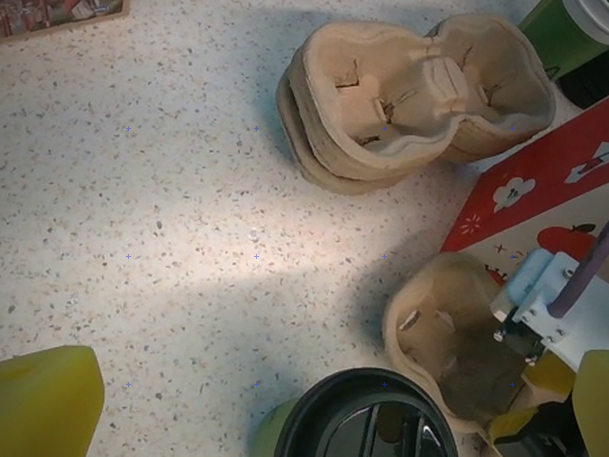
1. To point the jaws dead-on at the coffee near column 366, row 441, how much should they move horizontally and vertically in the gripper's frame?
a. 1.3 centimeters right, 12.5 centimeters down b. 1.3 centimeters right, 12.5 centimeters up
a
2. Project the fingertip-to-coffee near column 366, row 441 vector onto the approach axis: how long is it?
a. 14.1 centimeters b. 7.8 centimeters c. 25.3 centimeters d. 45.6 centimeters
b
